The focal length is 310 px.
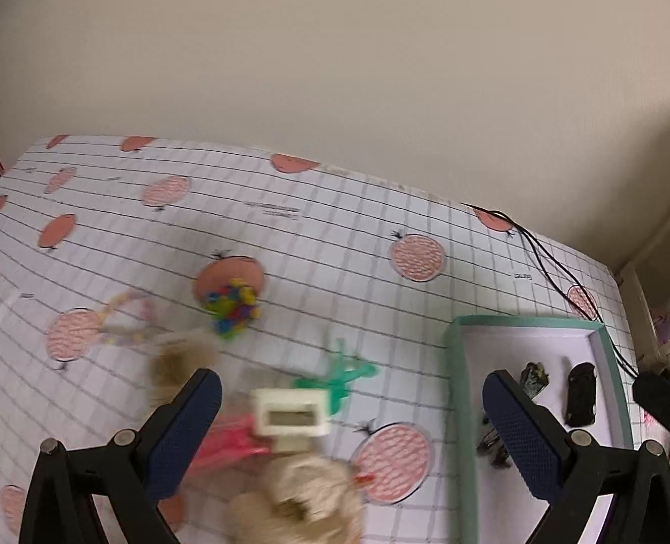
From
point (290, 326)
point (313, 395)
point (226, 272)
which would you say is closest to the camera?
point (313, 395)

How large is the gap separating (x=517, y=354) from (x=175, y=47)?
0.635m

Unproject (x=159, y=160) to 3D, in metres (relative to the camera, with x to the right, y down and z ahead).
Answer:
(-0.265, -0.169, 0.392)

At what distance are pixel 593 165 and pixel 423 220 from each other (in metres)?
0.304

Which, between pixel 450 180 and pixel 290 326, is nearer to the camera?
pixel 290 326

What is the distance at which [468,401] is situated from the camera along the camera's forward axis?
0.691 feet

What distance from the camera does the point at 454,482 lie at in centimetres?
19.7

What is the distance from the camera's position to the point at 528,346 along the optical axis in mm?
277

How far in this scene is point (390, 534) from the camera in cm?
16.9

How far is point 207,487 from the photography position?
0.176 metres

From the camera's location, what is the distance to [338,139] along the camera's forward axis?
42.9 cm

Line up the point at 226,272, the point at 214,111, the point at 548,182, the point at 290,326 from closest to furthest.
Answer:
1. the point at 290,326
2. the point at 226,272
3. the point at 548,182
4. the point at 214,111

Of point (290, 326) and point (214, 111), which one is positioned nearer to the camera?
point (290, 326)

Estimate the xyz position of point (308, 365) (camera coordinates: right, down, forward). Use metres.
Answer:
(-0.023, 0.078, 0.248)

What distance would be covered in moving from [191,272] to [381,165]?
0.309 meters

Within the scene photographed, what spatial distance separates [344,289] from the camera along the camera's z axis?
0.298 metres

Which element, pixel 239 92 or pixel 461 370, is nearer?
pixel 461 370

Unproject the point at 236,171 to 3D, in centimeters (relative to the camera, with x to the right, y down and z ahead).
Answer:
(-13.3, -13.6, 38.8)

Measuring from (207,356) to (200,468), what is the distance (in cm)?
8.5

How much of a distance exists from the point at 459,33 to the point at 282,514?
49.3 centimetres

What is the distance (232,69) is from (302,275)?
0.338 metres

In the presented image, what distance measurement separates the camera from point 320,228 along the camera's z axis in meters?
0.343

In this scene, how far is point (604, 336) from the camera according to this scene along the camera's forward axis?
0.886ft
